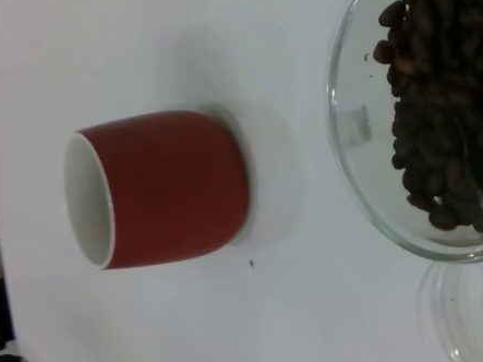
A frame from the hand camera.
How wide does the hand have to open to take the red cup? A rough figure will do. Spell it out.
eleven centimetres

